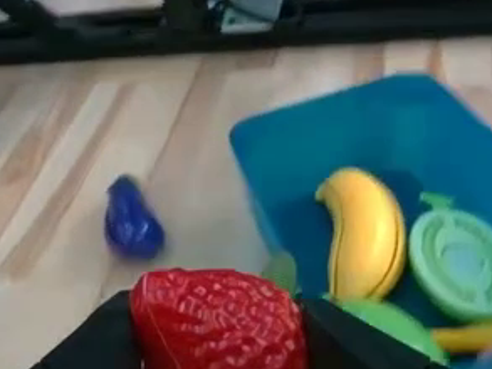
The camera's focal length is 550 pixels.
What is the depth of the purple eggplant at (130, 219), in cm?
33.7
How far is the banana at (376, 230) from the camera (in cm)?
28.7
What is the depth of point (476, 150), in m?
0.29
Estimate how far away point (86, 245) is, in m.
0.38
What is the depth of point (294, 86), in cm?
45.8
